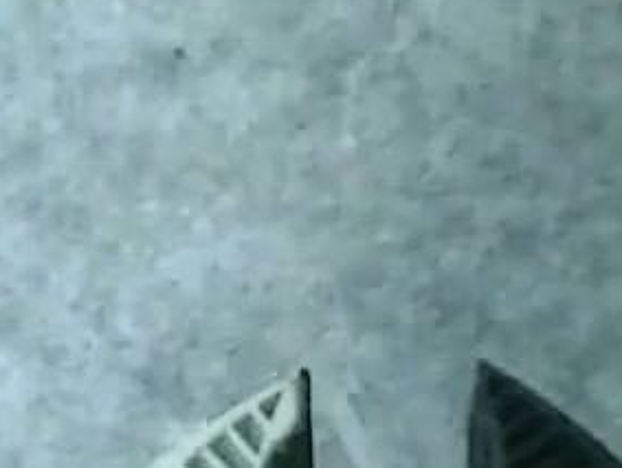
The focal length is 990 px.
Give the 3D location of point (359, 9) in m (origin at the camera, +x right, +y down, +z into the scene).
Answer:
(0.007, -0.031, 0.142)

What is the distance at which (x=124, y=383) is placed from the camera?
0.15 metres

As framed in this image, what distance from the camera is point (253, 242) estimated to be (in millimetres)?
148

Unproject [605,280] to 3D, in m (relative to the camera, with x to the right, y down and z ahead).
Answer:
(0.043, 0.007, 0.140)

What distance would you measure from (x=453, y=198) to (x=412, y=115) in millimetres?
13

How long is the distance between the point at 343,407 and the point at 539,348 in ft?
0.10

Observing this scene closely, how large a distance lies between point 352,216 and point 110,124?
3.8 cm

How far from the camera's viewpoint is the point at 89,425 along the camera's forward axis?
0.511 ft

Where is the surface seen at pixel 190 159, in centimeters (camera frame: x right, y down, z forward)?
(-1.7, -1.1, 14.8)

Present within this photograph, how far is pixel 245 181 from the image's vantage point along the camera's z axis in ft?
0.48

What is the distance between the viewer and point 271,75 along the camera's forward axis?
0.475 feet

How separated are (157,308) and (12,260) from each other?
0.02 metres

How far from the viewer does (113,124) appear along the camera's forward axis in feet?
0.49

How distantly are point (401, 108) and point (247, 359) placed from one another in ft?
0.14

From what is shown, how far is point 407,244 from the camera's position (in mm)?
144

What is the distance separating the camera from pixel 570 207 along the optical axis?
0.459 feet

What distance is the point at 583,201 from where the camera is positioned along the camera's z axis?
0.14 metres
